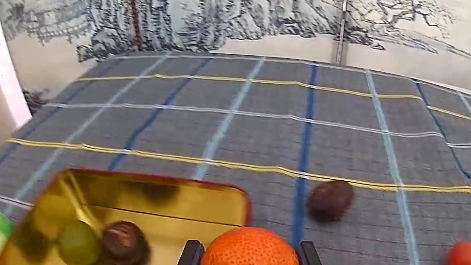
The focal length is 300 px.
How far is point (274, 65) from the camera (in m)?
0.533
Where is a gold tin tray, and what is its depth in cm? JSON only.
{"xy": [173, 212], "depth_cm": 25.1}
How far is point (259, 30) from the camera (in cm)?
63.9
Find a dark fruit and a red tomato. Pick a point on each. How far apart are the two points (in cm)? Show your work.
Dark fruit: pixel (329, 199), depth ≈ 24.3 cm
Red tomato: pixel (463, 260), depth ≈ 18.8 cm
Offset in the image plane ≈ 11.6 cm
Depth offset = 24.3 - 18.8 = 5.5 cm
Straight-line distance = √(offset in the image plane² + depth offset²) = √(11.6² + 5.5²) = 12.8 cm
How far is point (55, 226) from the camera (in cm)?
22.5
